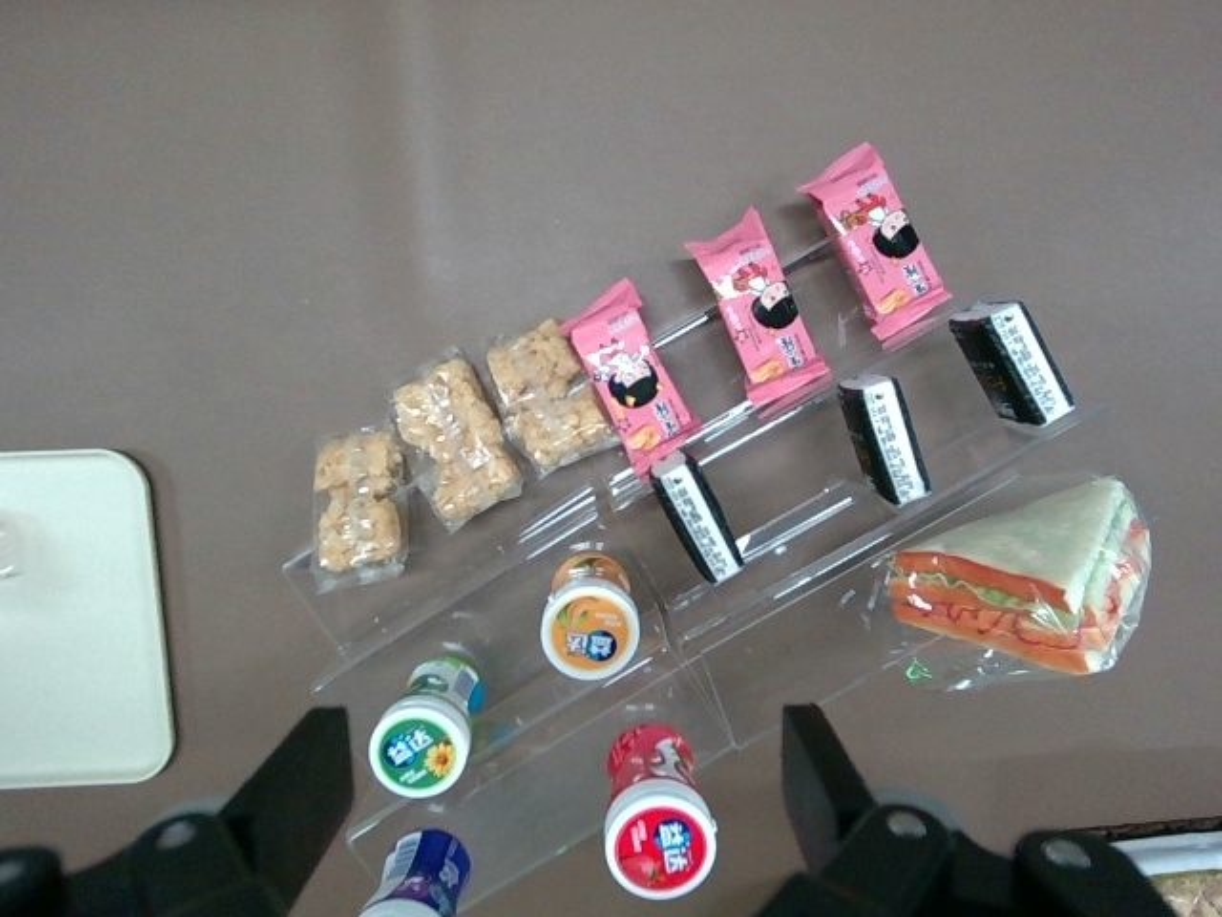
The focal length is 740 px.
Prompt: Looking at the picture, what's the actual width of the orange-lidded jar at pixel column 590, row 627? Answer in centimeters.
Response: around 5.3 cm

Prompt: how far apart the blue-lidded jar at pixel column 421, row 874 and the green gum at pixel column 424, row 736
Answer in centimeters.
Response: around 7.1 cm

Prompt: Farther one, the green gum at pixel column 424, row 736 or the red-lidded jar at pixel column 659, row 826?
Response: the green gum

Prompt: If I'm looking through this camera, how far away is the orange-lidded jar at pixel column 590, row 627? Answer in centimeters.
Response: around 41.1 cm

